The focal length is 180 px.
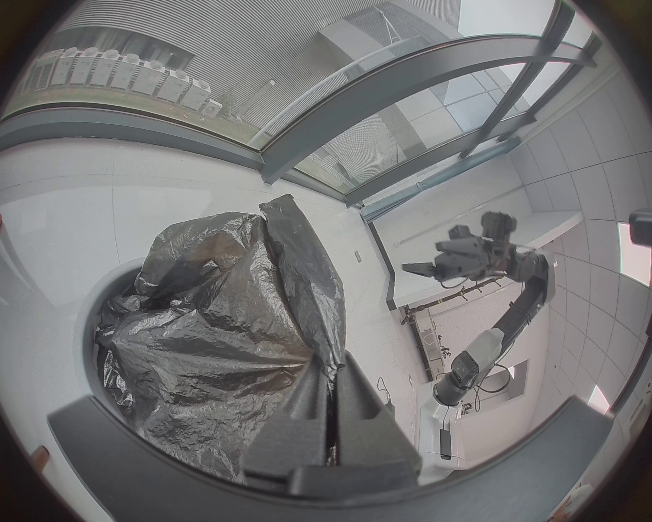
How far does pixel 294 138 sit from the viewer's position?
700 mm

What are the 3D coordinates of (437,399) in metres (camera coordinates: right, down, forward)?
(0.305, 0.380, 0.359)

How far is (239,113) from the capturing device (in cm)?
50.1

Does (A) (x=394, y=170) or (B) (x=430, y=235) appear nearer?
(A) (x=394, y=170)

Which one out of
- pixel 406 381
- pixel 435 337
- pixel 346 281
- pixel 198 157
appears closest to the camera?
pixel 198 157

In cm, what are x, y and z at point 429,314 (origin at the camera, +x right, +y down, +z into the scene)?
(195.8, 101.1, 302.5)

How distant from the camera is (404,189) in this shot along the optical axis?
244.4cm

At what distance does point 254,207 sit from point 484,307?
399.5 cm

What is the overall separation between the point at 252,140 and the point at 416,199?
2764mm

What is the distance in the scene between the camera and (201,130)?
1.544 ft

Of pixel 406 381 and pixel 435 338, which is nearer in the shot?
pixel 406 381

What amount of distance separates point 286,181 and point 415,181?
2.220 m

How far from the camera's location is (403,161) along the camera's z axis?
5.687ft

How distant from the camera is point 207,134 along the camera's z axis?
0.496 metres

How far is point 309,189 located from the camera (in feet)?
4.302

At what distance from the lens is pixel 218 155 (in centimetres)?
56.8

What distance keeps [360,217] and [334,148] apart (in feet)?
5.340

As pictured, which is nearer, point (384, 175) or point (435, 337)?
point (384, 175)

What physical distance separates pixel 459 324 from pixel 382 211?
2.665 meters

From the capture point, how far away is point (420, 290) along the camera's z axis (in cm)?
207.2

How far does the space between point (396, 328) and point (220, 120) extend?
245.2 cm

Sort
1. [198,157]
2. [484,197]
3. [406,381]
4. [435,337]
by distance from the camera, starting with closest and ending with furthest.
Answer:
[198,157]
[406,381]
[484,197]
[435,337]

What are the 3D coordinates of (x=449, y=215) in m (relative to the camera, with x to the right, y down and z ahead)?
(2.047, -0.768, 2.539)
